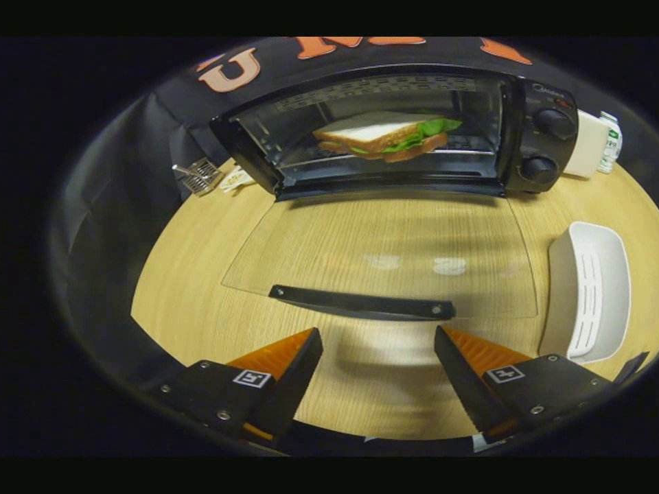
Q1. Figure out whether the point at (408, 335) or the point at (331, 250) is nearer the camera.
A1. The point at (408, 335) is nearer the lens.

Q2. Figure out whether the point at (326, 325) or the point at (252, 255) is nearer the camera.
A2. The point at (326, 325) is nearer the lens.

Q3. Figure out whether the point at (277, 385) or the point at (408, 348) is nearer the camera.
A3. The point at (277, 385) is nearer the lens.

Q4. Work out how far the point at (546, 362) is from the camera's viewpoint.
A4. 5.0 cm, roughly.

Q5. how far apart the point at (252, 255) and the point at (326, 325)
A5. It comes to 15.7 cm.

